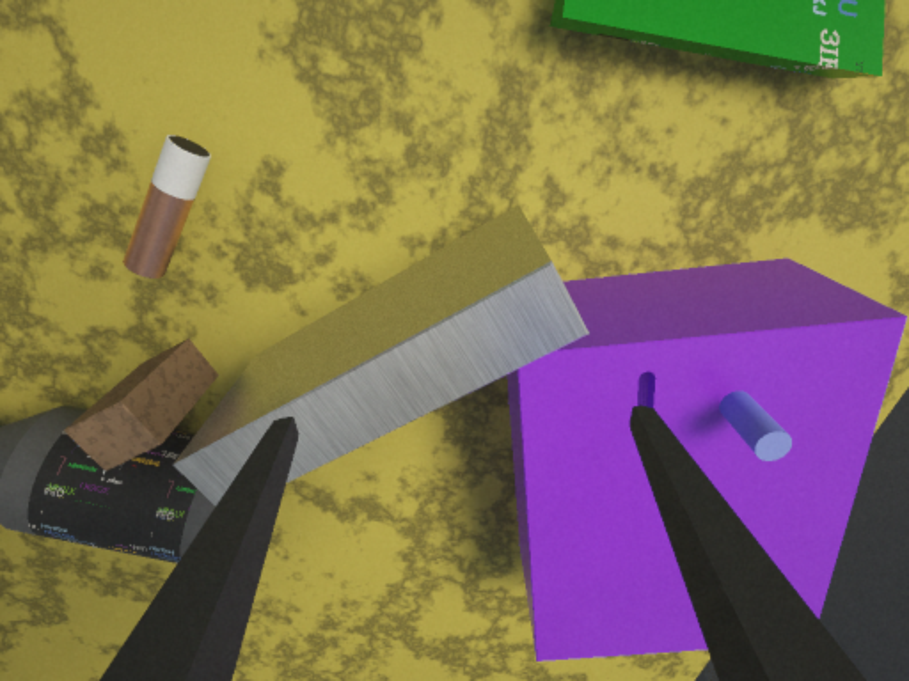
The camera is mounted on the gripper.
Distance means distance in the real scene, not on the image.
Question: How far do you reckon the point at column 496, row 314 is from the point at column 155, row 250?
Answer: 17.0 centimeters.

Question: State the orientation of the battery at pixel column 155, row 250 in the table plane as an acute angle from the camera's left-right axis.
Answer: 58 degrees.

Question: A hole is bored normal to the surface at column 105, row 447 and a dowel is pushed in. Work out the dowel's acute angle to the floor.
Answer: 90 degrees.

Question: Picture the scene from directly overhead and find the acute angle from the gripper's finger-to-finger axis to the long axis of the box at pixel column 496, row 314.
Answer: 28 degrees.

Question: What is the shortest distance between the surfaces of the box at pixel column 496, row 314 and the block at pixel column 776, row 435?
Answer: 0.4 centimeters.

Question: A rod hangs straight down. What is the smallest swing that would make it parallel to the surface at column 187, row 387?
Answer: 0 degrees.

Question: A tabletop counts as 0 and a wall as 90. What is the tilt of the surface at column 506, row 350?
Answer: 0 degrees.

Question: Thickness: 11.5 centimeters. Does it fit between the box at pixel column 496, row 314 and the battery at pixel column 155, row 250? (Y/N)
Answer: N.

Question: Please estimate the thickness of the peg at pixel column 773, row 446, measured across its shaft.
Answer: 1.3 centimeters.

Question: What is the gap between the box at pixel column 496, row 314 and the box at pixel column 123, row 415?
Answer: 2.6 centimeters.

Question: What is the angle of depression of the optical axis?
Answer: 64 degrees.

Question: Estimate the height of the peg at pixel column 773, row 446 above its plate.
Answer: 2.7 centimeters.

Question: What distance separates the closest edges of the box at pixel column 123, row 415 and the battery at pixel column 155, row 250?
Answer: 3.7 centimeters.

